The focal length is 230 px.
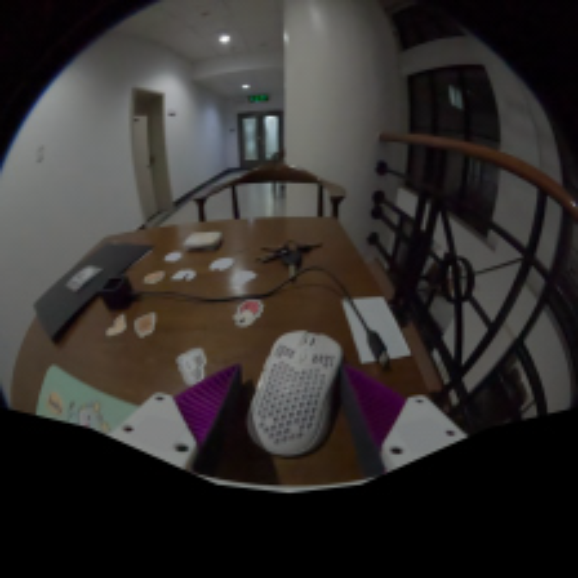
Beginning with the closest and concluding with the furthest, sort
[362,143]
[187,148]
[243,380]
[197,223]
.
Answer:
[243,380] → [197,223] → [362,143] → [187,148]

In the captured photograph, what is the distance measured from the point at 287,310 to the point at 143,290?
23.6cm

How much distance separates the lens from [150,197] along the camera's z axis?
2.95 m

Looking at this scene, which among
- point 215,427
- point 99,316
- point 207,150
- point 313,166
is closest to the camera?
point 215,427

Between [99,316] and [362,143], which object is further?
[362,143]

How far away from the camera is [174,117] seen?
2576 millimetres

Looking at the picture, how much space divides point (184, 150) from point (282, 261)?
4.38m

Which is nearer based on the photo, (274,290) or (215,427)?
(215,427)

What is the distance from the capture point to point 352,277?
333mm

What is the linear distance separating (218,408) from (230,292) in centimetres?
22.0

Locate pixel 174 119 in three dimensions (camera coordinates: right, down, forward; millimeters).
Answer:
(-1963, -2867, 2608)

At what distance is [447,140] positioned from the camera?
0.46 m

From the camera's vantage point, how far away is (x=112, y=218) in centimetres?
179.1

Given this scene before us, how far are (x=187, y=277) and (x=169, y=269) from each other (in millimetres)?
53

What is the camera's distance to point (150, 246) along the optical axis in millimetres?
434

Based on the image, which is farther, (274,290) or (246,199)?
(246,199)

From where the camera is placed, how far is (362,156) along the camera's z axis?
1.10 m

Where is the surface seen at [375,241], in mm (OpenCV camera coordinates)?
(571, -312, 1404)

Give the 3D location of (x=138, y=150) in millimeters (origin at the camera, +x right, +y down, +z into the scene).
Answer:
(-2228, -2021, 2247)

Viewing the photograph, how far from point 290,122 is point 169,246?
1322 mm

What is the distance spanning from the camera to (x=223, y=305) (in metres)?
0.28

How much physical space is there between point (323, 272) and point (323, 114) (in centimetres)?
121.4

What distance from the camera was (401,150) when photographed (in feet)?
3.67
